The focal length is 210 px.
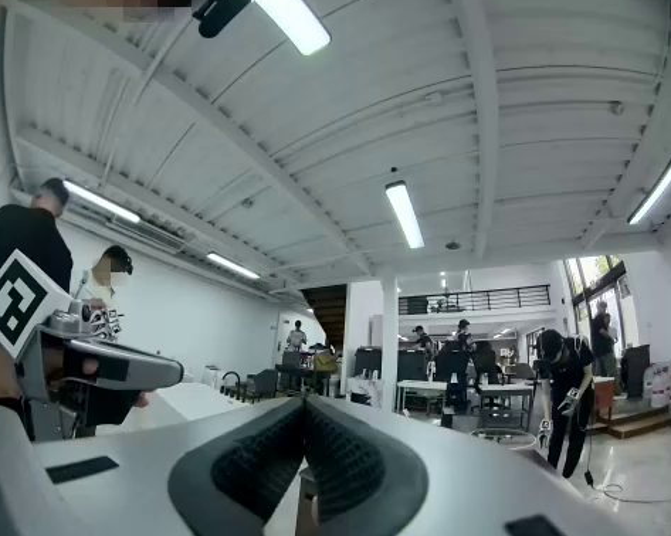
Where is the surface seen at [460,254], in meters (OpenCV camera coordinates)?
(2.396, -0.287, 3.934)

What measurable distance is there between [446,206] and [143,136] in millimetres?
3827

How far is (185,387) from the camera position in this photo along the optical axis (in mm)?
1928

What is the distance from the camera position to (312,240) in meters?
3.84

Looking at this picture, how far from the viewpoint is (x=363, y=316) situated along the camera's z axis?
17.534 ft

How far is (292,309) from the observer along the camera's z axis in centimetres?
621.1

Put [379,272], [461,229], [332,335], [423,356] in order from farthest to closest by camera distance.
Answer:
1. [332,335]
2. [379,272]
3. [423,356]
4. [461,229]

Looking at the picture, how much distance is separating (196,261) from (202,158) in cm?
321.9

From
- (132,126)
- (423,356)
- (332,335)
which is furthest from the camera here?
(332,335)

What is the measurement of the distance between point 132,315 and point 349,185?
479.9cm

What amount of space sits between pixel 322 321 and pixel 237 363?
272.6 centimetres

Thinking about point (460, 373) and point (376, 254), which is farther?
point (376, 254)

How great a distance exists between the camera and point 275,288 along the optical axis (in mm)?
5729

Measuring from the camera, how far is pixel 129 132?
1.58 metres

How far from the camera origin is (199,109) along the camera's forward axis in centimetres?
146.3

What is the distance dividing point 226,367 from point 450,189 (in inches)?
238.14

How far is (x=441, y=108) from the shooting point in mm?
1615

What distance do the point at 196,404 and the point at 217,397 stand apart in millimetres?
400

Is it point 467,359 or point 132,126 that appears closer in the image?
point 132,126

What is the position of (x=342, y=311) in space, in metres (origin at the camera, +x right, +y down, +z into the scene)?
(0.208, 1.185, 5.830)

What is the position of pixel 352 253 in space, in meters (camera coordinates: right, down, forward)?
(0.295, -0.257, 3.719)

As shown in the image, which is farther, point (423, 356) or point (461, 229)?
point (423, 356)

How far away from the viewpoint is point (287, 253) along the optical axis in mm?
4322
